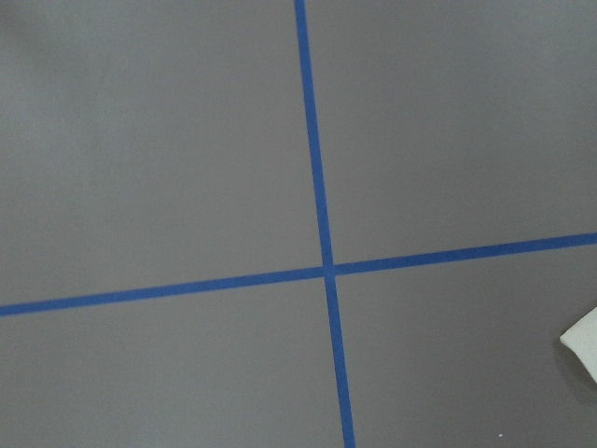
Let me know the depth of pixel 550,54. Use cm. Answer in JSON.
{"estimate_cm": 39.3}

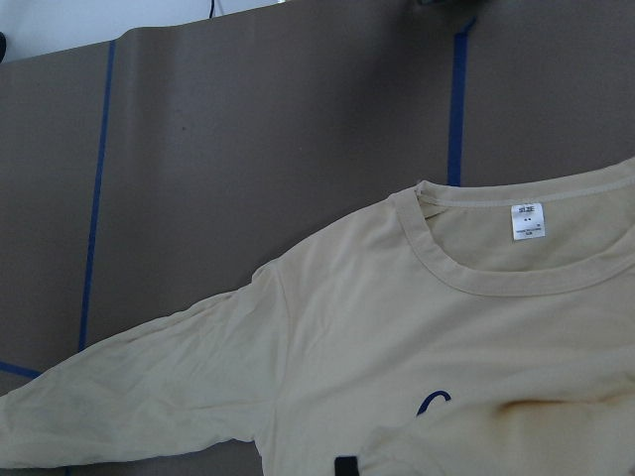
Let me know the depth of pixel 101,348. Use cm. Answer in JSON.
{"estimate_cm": 49.5}

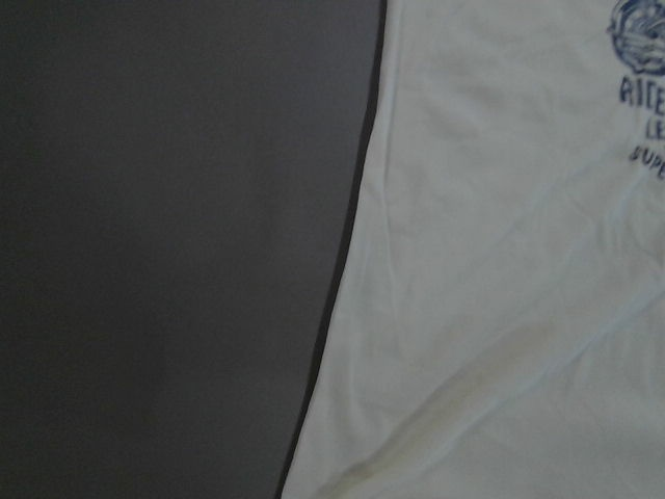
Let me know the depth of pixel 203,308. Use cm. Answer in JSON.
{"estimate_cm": 19.5}

